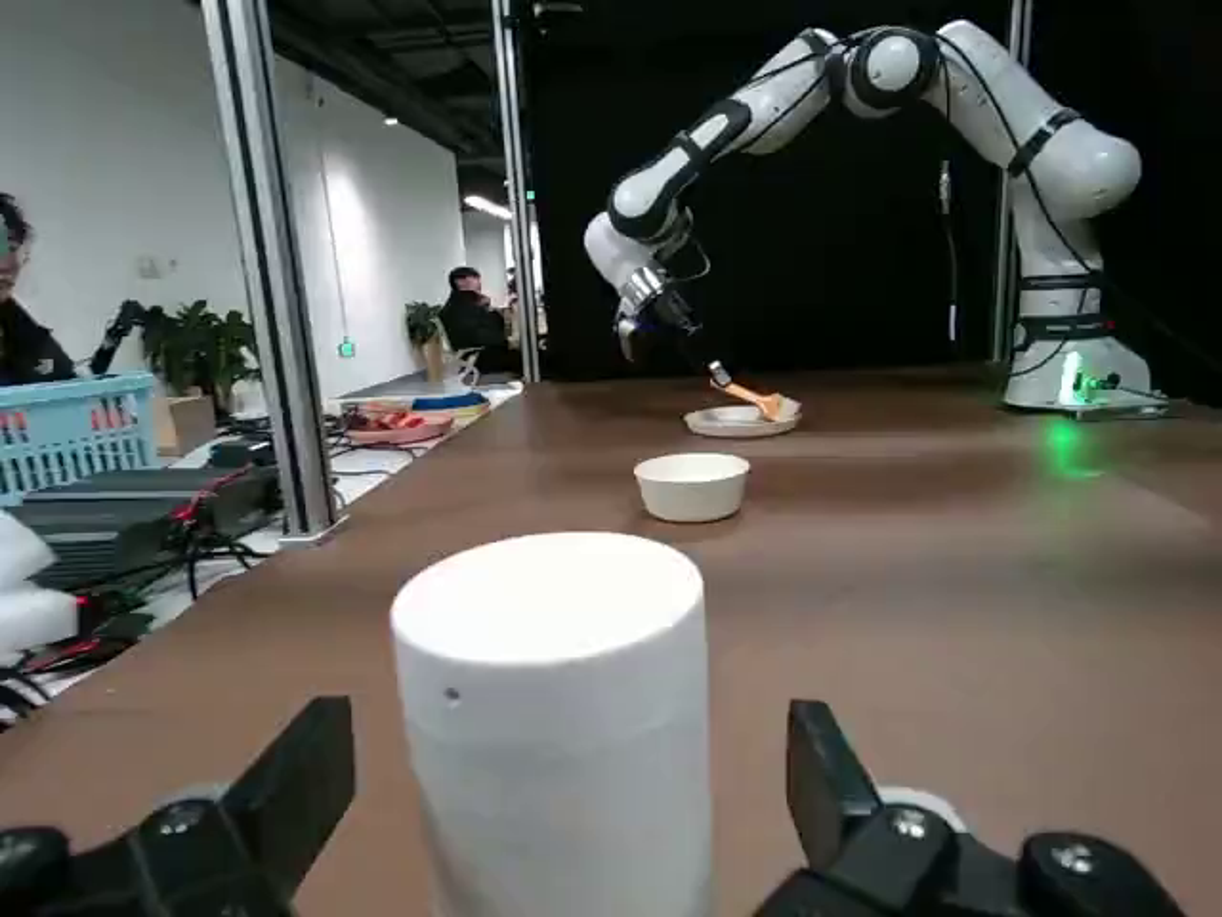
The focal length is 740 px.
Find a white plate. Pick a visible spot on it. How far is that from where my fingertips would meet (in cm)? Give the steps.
Where the fingertips would meet: pixel (575, 709), depth: about 15.6 cm
White plate: pixel (739, 421), depth: about 118.6 cm
Ahead = object depth - fingertip depth = 118.6 - 15.6 = 103.0 cm
Right of the fingertips: about 20.8 cm
Down from the fingertips: about -12.7 cm
Distance = sqrt(ahead^2 + right^2 + down^2) = sqrt(103.0^2 + 20.8^2 + (-12.7)^2) = 105.8 cm
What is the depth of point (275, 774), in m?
0.110
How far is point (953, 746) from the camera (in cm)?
36.5
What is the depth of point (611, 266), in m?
1.199
